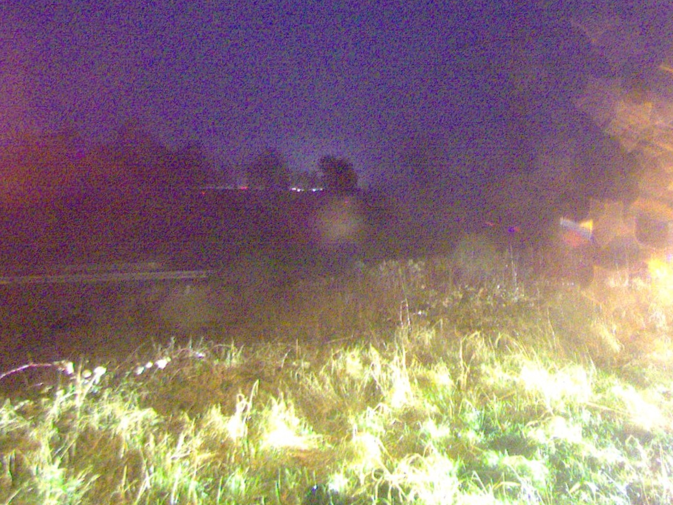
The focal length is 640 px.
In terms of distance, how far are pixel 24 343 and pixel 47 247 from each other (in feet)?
121

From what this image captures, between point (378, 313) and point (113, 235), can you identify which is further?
point (113, 235)

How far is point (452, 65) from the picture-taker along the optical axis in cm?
202

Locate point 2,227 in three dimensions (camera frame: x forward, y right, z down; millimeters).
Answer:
(74974, -36652, -2839)

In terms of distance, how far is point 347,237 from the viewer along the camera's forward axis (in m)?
67.8

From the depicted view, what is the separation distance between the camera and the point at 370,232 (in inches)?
3014

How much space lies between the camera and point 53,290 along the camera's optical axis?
1143 inches

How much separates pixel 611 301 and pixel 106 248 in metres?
57.4

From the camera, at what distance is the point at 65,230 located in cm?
7844

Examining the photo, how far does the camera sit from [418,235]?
225 feet

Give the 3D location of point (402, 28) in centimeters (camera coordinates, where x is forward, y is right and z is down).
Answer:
(213, 23, -73)

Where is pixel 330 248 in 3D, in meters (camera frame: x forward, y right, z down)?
(54.68, -0.46, -0.35)

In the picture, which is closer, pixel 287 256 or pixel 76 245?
pixel 287 256

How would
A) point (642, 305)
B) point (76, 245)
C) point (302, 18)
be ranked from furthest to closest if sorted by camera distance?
1. point (76, 245)
2. point (642, 305)
3. point (302, 18)

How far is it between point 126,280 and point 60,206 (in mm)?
58778

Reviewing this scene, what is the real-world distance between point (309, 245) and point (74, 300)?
103 feet

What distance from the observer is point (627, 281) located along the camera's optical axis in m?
10.7

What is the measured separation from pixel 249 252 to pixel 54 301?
2295 centimetres

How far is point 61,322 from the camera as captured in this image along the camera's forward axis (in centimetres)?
3281

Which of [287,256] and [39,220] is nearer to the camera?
[287,256]

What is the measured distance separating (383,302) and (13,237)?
7127 cm

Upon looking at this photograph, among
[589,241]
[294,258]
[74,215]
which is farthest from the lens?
[74,215]

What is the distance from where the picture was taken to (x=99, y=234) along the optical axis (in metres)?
79.6
